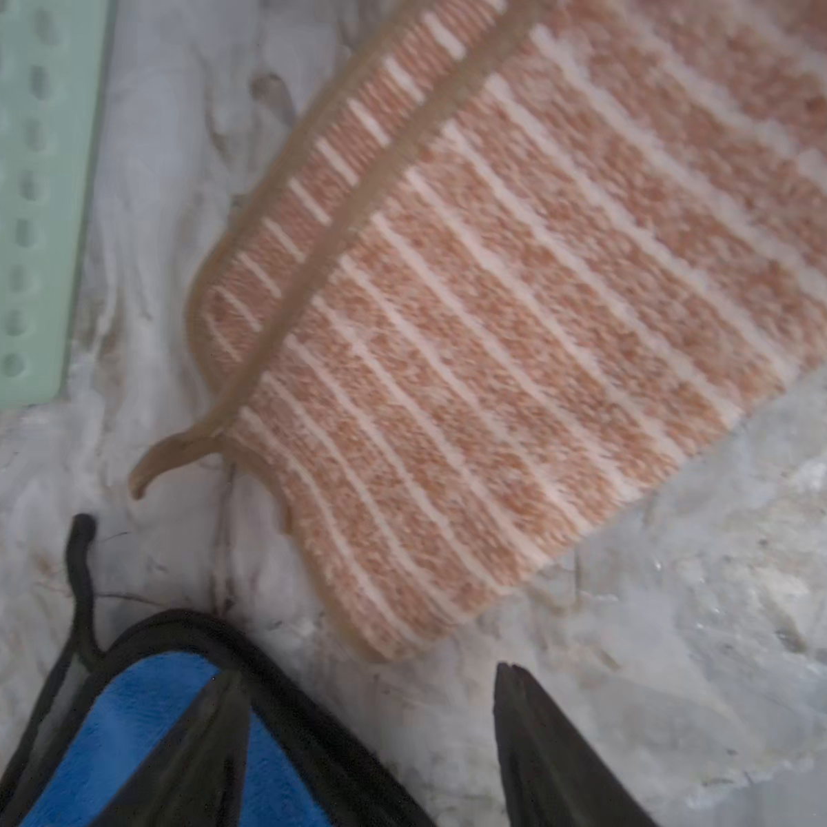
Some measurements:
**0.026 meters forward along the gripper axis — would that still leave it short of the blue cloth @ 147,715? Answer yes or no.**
Yes.

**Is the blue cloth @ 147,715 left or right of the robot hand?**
Left.

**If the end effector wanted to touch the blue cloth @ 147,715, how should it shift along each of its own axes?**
Left 0.081 meters, down 0.074 meters, forward 0.041 meters.

